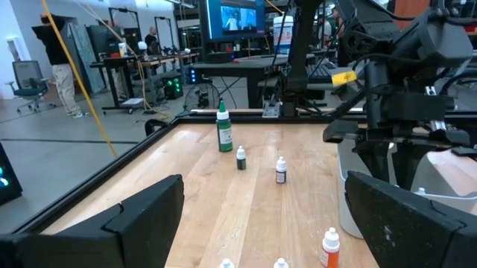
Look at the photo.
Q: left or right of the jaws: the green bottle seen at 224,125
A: Left
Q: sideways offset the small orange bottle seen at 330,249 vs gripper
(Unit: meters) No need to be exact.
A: Right 0.09m
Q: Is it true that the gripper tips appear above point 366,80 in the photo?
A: No
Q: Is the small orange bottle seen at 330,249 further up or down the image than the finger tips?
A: Down
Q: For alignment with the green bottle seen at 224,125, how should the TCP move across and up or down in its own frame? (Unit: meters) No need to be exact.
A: Left 0.05m, then down 0.11m
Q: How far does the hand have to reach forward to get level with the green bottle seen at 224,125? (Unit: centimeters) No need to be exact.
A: Approximately 43cm
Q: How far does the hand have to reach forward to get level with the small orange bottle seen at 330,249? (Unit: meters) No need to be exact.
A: Approximately 0.11m
